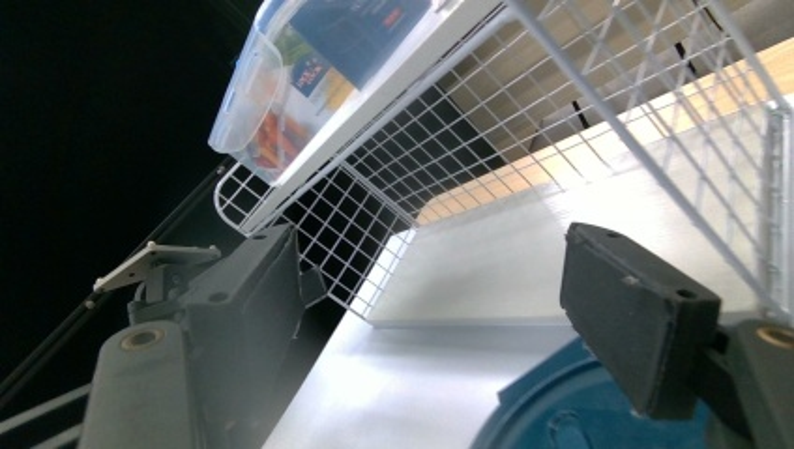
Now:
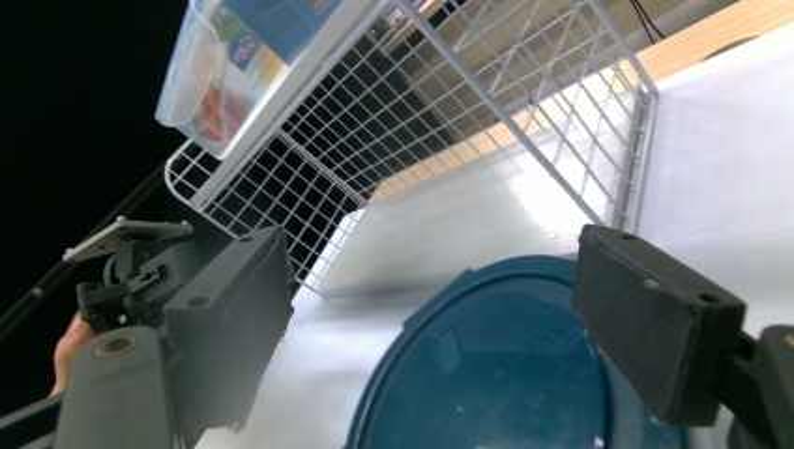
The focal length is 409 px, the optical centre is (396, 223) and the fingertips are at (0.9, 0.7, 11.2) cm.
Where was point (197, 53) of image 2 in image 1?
[258, 78]
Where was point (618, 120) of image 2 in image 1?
[748, 141]
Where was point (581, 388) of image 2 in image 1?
out of view
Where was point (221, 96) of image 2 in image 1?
[280, 122]
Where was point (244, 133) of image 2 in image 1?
[305, 163]
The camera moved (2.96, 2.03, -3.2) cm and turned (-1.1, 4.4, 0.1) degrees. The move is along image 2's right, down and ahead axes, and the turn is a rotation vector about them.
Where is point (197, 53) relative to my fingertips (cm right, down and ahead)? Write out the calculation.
Same point in image 1: (258, 78)
Lens distortion: small
Without the rotation = (258, 78) rotated by (1.1, -4.4, -0.1) degrees = (221, 65)
Parallax in x = 221 - 197 = 24 px
Pixels from centre = 221 - 396 = -175 px
Depth = (focal length * move right - pixels from centre * move ahead) / parallax = (409 * 2.96 - (-175) * (-3.2)) / 24 = (1210.64 - 560) / 24 = 650.64 / 24 = 27.1 cm
Right of the camera ~ -13.3 cm
Down from the camera ~ -11.4 cm
From the fingertips = (right, down, depth) - fingertips = (-13.3, -11.4, 27.1) - (0.9, 0.7, 11.2) = (-14.2, -12.1, 15.9) cm
Is that point where the fingertips would close? no
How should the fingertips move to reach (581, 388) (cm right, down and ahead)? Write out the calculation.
Same point in image 1: out of view, so can't triangulate
Depth ~ 12.3 cm
Right of the camera = (x - centre x) * depth / focal length = (581 - 396) * 12.3 / 409 = 5.6 cm
Down from the camera = (y - centre y) * depth / focal length = (388 - 223) * 12.3 / 409 = 5.0 cm
From the fingertips = (right, down, depth) - fingertips = (5.6, 5.0, 12.3) - (0.9, 0.7, 11.2) = (4.7, 4.3, 1.1) cm
Is that point where the fingertips would close? no
